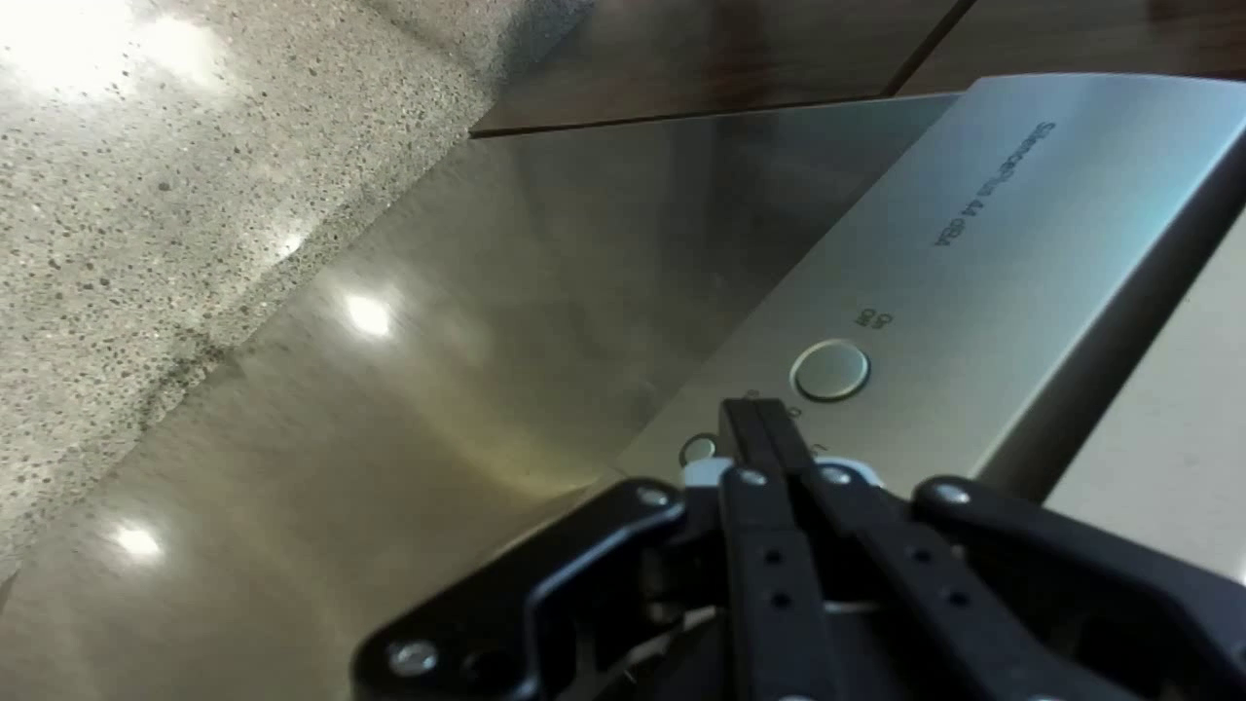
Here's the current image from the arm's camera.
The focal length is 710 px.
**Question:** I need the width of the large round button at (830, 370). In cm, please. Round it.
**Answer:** Edge to edge, the large round button at (830, 370) spans 2 cm.

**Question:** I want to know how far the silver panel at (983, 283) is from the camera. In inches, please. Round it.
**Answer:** The z-distance from the camera to the silver panel at (983, 283) is 8 in.

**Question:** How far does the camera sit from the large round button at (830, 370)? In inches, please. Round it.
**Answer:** The large round button at (830, 370) appears at a camera distance of 8 in.

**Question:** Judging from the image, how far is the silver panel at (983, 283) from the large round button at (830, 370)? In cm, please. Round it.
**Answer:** A straight line from the silver panel at (983, 283) to the large round button at (830, 370) would be 5 cm long.

